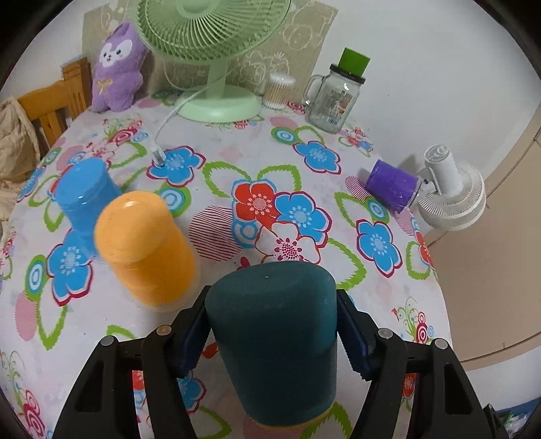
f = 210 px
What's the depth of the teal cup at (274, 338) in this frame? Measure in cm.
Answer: 7.8
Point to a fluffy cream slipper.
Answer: not in view
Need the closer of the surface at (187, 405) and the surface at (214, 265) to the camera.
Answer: surface at (187, 405)
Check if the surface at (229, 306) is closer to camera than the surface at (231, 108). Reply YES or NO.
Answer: YES
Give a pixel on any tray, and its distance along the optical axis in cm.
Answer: can't see any tray
